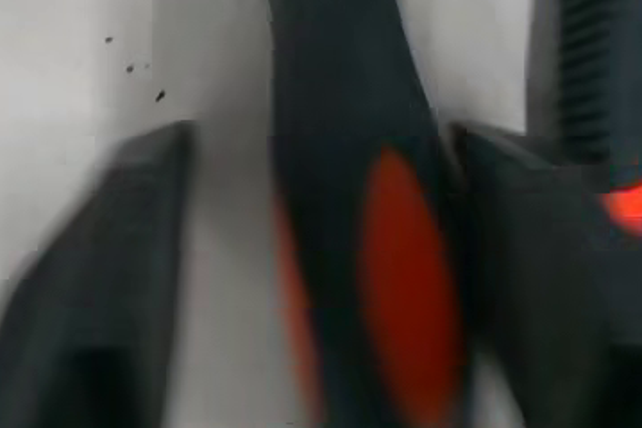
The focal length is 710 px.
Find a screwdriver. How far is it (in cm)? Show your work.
Location: (363, 171)
Endpoints: (276, 187), (450, 168)
Apparent size = sqrt((450 - 276)^2 + (187 - 168)^2) = 175 px
Actual size: about 2.3 cm
Distance from the camera = focal length * actual size / apparent size = 710 * 2.3 / 175 = 9.3 cm
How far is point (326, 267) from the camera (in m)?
0.087
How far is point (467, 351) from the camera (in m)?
0.087
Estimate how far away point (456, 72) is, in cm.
11.0
